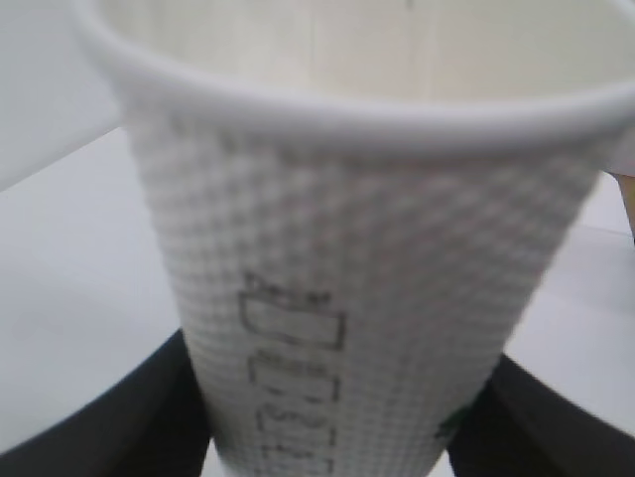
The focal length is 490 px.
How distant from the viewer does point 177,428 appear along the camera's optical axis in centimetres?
9.0

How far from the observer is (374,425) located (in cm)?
7.5

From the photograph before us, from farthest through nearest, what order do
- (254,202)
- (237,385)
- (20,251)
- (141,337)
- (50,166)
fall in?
(50,166), (20,251), (141,337), (237,385), (254,202)

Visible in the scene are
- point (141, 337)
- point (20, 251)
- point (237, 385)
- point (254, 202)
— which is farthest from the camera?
point (20, 251)

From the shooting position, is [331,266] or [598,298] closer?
[331,266]

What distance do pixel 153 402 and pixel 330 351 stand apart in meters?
0.036

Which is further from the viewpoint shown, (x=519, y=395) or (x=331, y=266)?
(x=519, y=395)

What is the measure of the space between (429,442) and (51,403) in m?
0.277

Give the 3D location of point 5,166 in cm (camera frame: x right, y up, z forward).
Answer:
(-31.3, 5.6, 49.4)

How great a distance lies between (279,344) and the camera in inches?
2.55

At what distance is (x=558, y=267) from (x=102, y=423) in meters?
0.387

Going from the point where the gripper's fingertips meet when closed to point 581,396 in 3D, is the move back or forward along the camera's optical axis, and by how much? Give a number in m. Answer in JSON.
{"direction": "forward", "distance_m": 0.175}

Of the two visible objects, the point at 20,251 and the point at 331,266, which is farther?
the point at 20,251

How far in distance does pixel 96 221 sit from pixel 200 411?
1.261 feet

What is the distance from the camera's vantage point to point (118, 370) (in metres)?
0.308

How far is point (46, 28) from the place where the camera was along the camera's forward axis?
1.604 feet

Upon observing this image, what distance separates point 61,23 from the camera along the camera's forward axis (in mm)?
501

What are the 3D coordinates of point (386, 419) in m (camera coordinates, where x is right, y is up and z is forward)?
(0.010, -0.030, 0.074)

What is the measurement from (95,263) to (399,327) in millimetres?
383

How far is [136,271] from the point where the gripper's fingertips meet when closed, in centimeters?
30.3

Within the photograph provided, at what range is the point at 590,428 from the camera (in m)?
0.072

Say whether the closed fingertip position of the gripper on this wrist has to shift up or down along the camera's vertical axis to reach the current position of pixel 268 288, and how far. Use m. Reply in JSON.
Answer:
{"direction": "up", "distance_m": 0.024}

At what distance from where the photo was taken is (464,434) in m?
0.096

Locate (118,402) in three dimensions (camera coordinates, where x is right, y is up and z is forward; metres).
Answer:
(-0.033, -0.030, 0.081)

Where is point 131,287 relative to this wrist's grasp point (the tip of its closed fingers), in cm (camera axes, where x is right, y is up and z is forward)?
(-14.3, -1.8, 24.9)

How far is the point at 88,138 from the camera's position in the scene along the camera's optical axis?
1.892 feet

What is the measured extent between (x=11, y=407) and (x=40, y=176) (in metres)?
0.292
